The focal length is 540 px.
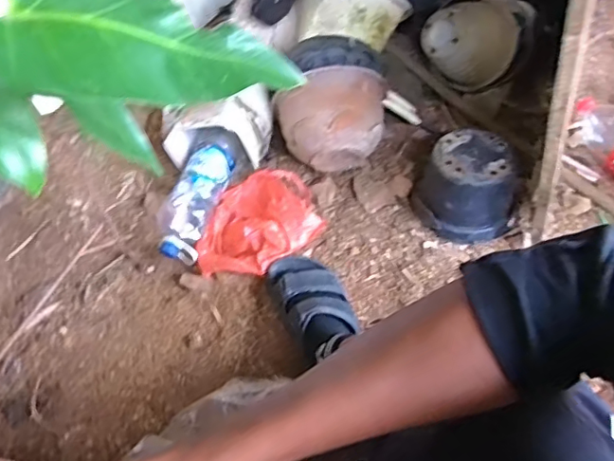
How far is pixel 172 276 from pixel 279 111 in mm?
362

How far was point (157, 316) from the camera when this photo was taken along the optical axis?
0.932 m

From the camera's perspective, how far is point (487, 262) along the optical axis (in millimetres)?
316

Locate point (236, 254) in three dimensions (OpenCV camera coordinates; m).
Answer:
(-0.124, 0.042, 0.949)

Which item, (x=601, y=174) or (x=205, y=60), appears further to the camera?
(x=601, y=174)

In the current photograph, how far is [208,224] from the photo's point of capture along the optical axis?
0.961 m

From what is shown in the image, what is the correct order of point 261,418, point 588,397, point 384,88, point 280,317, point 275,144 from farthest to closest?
point 275,144 > point 384,88 > point 280,317 > point 588,397 > point 261,418

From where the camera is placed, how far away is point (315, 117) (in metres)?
0.937

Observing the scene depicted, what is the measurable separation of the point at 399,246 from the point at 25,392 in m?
0.649

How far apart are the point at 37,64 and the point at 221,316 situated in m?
0.646

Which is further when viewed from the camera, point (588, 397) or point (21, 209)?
point (21, 209)

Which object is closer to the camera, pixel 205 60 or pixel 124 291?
pixel 205 60

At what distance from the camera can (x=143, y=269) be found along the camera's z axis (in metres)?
0.981

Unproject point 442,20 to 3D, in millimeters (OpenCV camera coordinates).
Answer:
(267, -413, 1066)

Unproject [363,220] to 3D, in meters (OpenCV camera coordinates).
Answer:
(0.103, -0.018, 0.994)

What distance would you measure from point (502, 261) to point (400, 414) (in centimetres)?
10.4

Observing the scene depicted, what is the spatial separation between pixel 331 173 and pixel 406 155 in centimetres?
15.7

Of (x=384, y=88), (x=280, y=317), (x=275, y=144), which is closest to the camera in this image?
(x=280, y=317)

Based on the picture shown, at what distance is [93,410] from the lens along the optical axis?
83.4 centimetres

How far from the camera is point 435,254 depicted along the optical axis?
92.9 cm

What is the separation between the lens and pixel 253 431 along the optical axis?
0.308 meters

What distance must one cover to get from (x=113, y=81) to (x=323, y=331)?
0.537 metres

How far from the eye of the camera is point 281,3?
1058 millimetres
